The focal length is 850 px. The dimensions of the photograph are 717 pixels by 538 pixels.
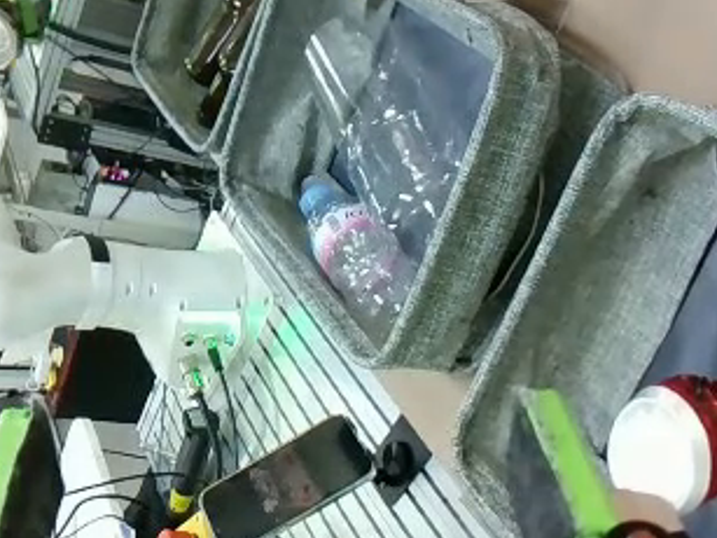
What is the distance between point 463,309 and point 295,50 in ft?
0.967

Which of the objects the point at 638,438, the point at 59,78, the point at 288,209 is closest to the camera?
the point at 638,438

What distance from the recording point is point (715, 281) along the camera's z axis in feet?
1.343

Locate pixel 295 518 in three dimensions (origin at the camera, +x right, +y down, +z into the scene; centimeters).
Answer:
(-5.3, 22.4, 73.7)

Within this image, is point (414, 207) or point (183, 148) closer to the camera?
point (414, 207)

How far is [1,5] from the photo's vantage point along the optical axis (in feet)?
2.210

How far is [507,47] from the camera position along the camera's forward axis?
1.399 ft

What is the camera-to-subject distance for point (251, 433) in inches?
41.11

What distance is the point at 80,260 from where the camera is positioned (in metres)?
0.996

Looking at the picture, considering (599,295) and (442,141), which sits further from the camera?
(442,141)

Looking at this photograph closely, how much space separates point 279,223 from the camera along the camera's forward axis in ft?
2.168

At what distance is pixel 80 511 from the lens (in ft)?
3.881

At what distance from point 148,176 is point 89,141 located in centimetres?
20.5

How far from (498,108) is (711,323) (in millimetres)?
158

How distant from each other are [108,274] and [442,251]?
25.43 inches

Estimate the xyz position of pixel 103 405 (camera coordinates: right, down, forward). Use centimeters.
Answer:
(-77.2, 42.9, 249.2)

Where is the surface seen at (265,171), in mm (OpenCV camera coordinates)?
(-79, -82, 709)

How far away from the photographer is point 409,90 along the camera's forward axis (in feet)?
2.105

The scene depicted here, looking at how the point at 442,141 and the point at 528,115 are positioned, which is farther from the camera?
the point at 442,141

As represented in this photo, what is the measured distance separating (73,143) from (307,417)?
167.7 centimetres

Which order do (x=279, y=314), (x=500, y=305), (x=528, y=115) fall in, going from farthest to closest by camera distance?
(x=279, y=314) → (x=500, y=305) → (x=528, y=115)

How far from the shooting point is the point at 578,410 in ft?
1.541

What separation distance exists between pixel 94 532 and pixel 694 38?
1.030m
